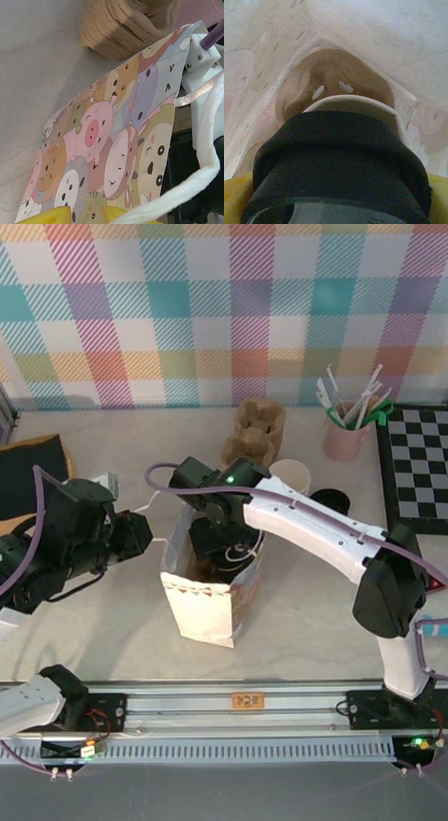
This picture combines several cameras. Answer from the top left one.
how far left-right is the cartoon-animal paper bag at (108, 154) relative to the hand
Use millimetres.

About 17 millimetres right.

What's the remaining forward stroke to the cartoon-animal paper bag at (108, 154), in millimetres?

91 millimetres in the pointing direction.

